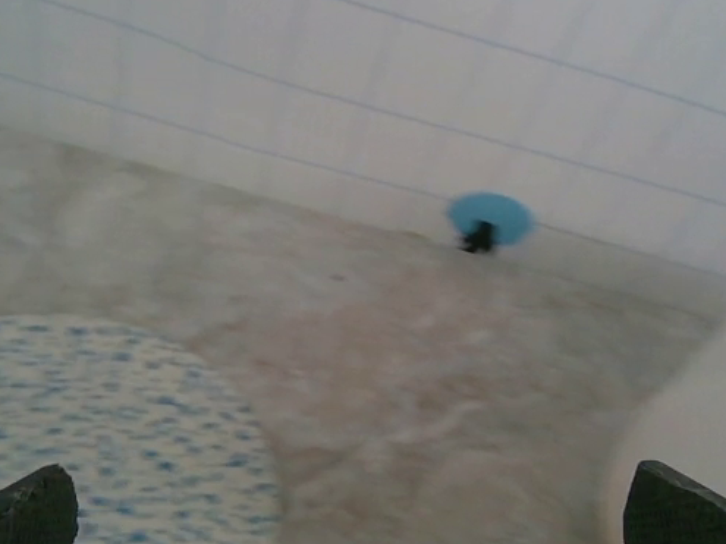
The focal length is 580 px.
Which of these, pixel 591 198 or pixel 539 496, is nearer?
pixel 539 496

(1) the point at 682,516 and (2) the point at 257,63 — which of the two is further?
(2) the point at 257,63

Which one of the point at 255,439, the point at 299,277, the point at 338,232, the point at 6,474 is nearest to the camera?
the point at 6,474

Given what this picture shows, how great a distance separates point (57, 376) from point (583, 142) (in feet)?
1.556

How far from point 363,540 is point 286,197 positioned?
1.165ft

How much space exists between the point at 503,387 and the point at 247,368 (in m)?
0.203

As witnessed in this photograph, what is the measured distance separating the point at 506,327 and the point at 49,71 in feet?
1.547

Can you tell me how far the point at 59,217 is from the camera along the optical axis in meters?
0.456

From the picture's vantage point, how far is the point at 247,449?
338 millimetres

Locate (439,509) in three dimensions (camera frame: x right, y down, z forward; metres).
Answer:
(0.048, 0.149, 0.356)

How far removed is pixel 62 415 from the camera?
1.061 ft

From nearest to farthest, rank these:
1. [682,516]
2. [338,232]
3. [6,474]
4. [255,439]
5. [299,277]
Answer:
[682,516]
[6,474]
[255,439]
[299,277]
[338,232]

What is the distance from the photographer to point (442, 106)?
0.524m

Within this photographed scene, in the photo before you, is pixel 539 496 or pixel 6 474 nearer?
pixel 6 474

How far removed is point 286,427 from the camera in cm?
36.8

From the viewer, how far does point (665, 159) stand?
547 mm

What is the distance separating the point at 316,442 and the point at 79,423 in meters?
0.143

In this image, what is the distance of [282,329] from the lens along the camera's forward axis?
0.435 meters

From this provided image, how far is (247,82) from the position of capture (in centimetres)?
51.6

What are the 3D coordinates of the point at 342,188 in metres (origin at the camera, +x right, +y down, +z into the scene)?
(-0.021, -0.083, 0.578)

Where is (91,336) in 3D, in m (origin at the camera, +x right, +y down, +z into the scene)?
(-0.177, 0.042, 0.366)

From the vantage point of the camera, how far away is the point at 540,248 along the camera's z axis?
61.4cm

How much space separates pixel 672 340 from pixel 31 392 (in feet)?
1.849
